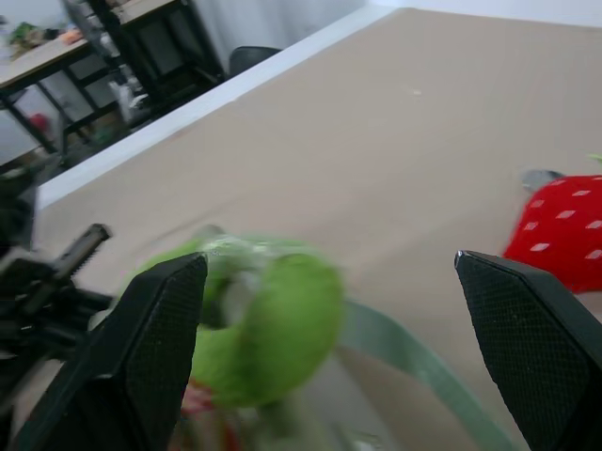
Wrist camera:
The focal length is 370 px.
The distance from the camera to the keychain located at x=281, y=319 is 11.4 centimeters.
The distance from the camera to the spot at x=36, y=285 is 18.8 centimeters.
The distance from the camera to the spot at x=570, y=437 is 6.2 centimeters.
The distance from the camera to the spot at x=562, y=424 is 6.3 centimeters.
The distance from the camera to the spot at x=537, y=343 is 6.9 centimeters.
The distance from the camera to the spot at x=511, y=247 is 23.3 centimeters.
